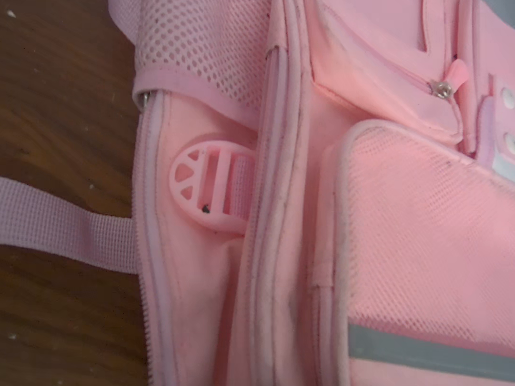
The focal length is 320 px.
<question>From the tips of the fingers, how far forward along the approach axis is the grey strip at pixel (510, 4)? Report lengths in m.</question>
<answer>0.212 metres</answer>
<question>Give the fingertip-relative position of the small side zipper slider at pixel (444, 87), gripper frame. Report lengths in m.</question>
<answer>Right by 0.109 metres / up by 0.056 metres / forward by 0.136 metres</answer>
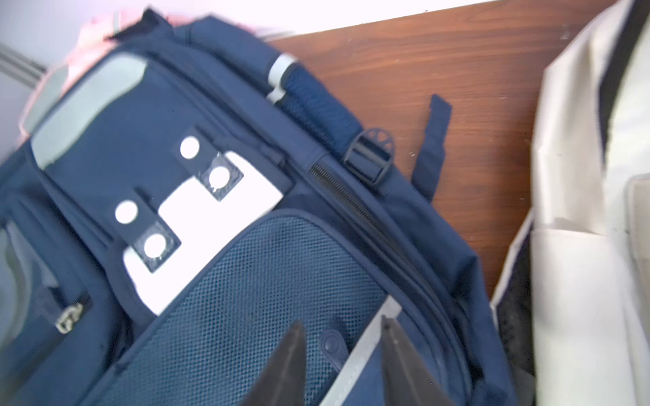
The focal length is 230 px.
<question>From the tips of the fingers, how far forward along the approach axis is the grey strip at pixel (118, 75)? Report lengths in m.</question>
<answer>0.161 metres</answer>
